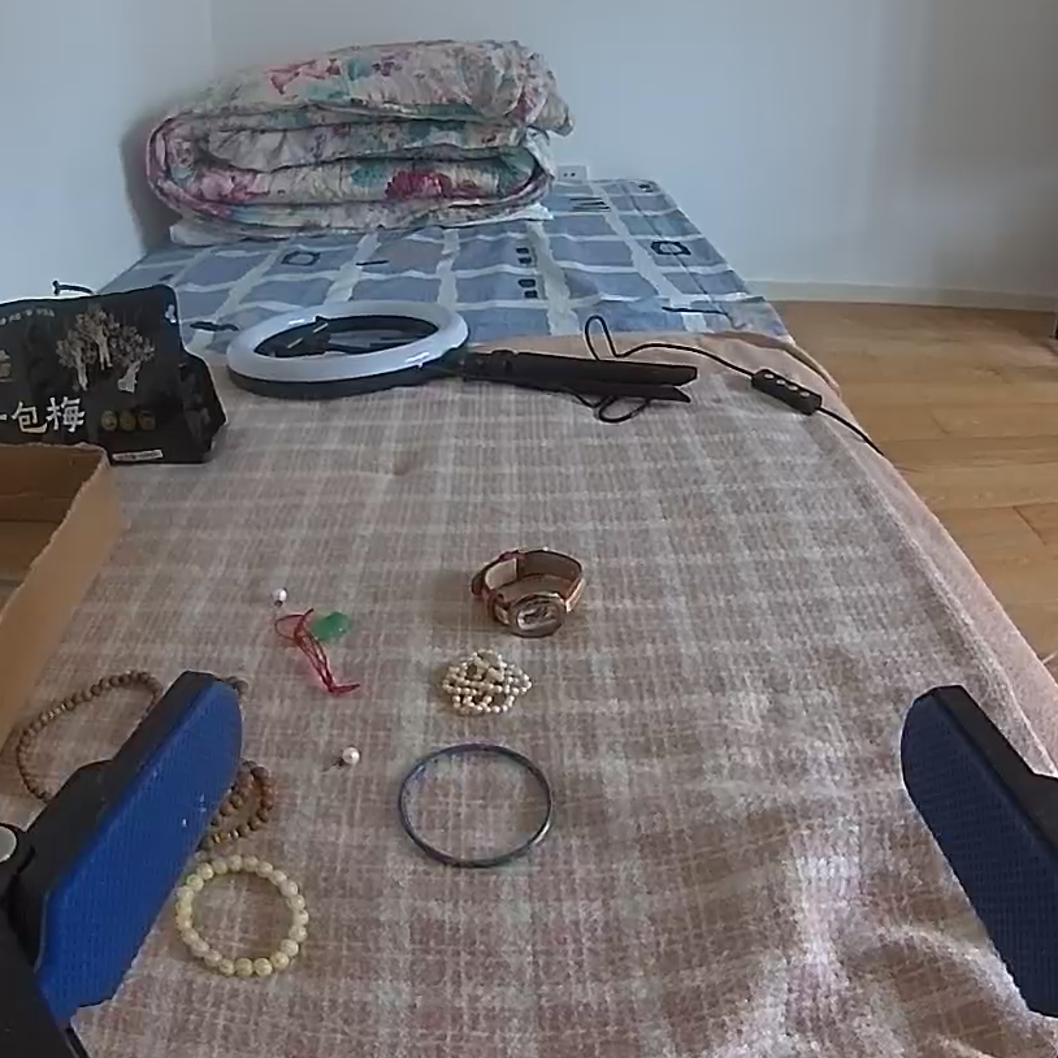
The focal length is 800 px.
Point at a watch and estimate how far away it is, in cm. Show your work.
Pixel: (529, 592)
Edges: (472, 593), (581, 593)
Size in pixels = 581 - 472 = 109 px
True size ≈ 6.3 cm
Depth = focal length * true size / size in pixels = 800 * 6.3 / 109 = 46.2 cm
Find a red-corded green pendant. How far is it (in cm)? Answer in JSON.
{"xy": [322, 632], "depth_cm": 43.7}
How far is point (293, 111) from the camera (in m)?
1.225
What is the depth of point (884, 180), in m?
1.863
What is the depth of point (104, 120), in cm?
112.6
